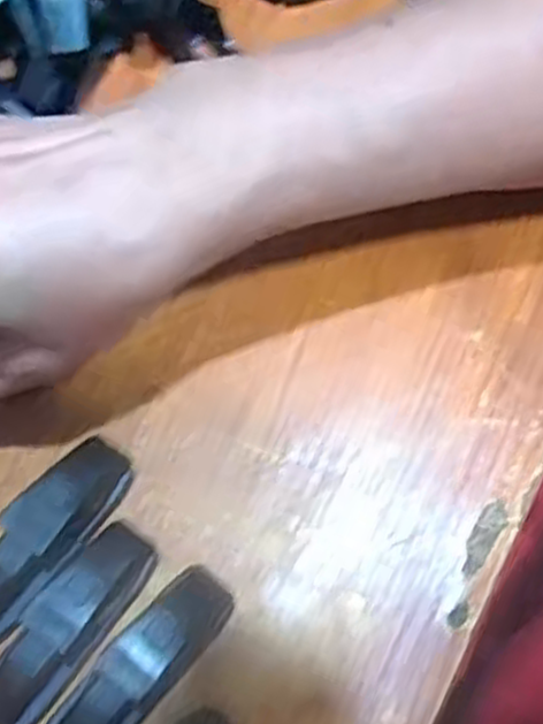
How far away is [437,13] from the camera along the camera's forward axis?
253 millimetres

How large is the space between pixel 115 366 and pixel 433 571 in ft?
0.409

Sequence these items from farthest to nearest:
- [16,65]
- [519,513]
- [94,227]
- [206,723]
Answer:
1. [16,65]
2. [519,513]
3. [206,723]
4. [94,227]

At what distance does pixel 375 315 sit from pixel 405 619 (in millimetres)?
103

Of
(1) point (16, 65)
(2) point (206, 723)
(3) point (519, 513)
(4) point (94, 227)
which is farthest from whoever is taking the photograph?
(1) point (16, 65)

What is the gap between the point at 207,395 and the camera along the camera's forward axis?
29.6cm

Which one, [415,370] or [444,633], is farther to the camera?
[415,370]

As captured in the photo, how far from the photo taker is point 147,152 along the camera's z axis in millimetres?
237

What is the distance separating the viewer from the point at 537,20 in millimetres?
254

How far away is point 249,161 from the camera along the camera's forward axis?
240mm

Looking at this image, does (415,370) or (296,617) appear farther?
(415,370)

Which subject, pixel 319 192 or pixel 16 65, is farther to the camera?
pixel 16 65

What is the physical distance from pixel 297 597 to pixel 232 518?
0.108 feet

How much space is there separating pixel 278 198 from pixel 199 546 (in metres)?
0.110

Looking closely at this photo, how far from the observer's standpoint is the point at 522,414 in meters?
0.296

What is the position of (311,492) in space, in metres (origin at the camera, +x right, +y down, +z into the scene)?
(0.013, 0.042, 0.285)

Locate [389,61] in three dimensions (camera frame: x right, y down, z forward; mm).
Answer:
(30, -76, 246)

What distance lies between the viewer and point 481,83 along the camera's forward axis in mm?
247

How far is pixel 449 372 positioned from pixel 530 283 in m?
0.042

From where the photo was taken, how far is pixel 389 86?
0.244 metres

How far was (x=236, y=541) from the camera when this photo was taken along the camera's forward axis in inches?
11.01

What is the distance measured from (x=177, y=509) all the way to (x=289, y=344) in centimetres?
6.7

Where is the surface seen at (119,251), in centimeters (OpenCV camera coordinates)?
(-3.9, -2.7, 23.5)
